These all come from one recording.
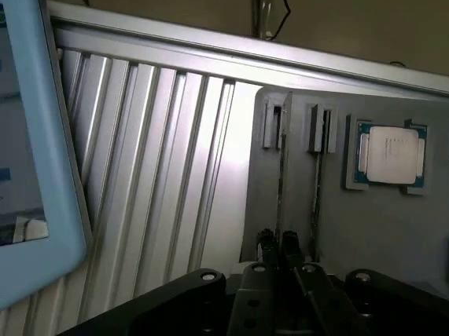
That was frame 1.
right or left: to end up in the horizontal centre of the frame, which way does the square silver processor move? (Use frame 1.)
Left.

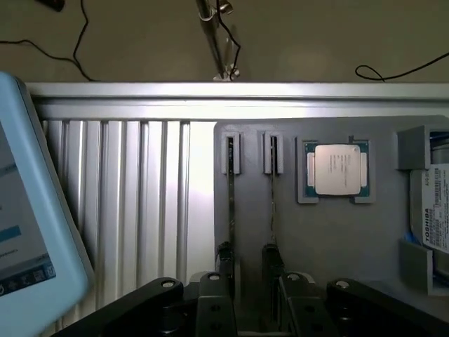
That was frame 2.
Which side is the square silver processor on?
Right.

